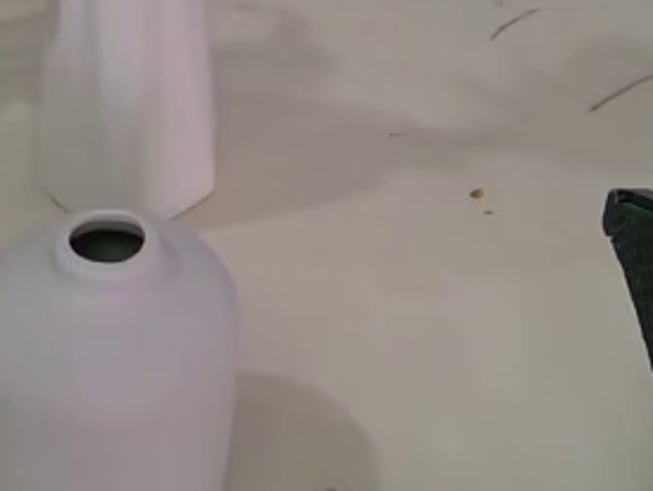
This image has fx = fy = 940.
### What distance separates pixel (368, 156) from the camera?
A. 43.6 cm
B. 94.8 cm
A.

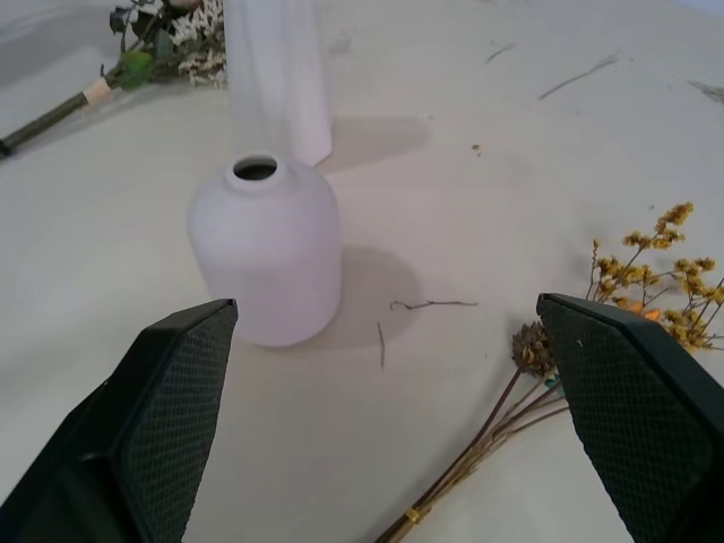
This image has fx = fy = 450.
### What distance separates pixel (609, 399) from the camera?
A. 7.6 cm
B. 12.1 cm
A.

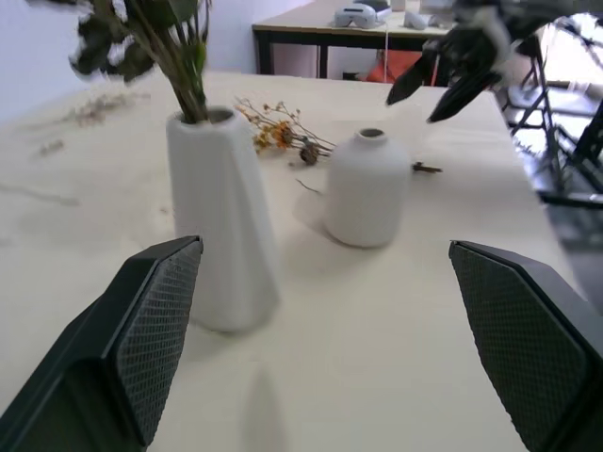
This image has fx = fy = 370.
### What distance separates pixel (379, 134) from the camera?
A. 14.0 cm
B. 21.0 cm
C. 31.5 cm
C.

